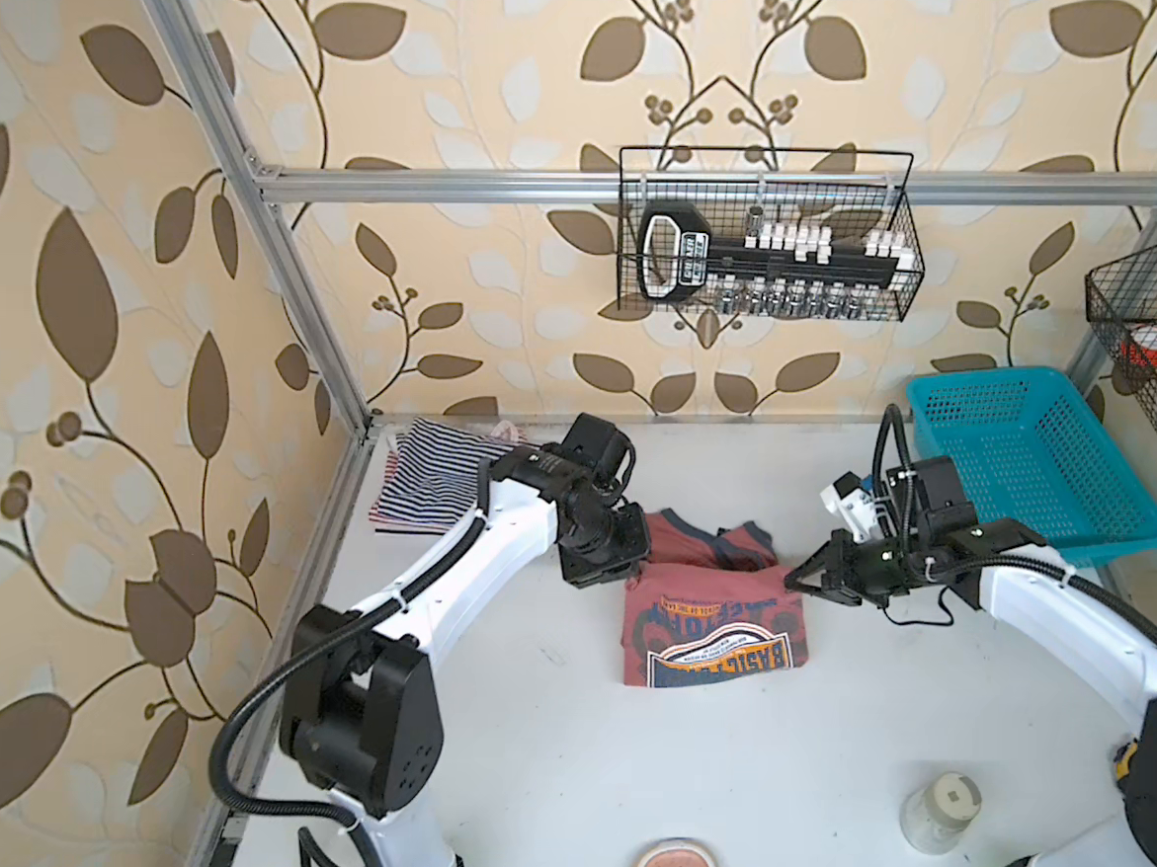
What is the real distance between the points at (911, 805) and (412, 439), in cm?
83.0
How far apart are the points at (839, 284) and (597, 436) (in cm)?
38.0
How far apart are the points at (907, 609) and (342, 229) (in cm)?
93.9
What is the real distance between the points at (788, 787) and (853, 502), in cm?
34.5
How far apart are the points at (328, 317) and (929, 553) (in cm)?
94.0
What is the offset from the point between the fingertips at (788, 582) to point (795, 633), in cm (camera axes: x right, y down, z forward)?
1.3, 6.5, 2.6
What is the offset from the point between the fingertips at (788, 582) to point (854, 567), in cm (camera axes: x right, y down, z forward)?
5.3, -2.6, -8.8
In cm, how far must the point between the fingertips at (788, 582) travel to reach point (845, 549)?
10.7
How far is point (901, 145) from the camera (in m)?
0.91
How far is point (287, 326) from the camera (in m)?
1.07
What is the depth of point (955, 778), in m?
0.75
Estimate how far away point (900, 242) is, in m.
0.83
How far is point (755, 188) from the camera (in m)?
0.92
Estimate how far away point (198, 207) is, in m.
0.85
